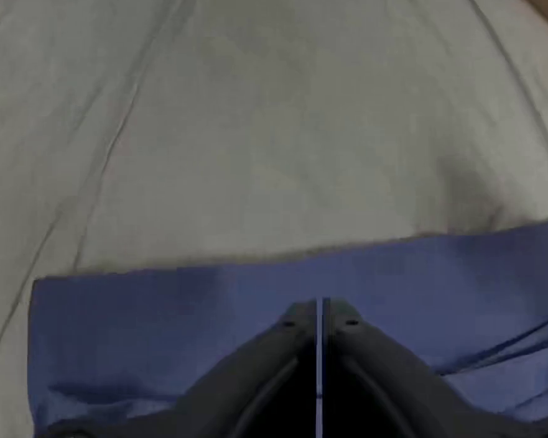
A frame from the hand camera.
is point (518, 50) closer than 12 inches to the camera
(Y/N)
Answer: N
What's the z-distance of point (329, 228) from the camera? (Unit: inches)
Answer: About 10.0 inches.
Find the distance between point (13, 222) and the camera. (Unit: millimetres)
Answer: 216 millimetres, roughly.
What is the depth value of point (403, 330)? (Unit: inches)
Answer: 8.8 inches from the camera.
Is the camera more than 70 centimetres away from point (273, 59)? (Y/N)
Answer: N
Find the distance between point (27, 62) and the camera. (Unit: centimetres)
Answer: It's roughly 28.8 centimetres from the lens.
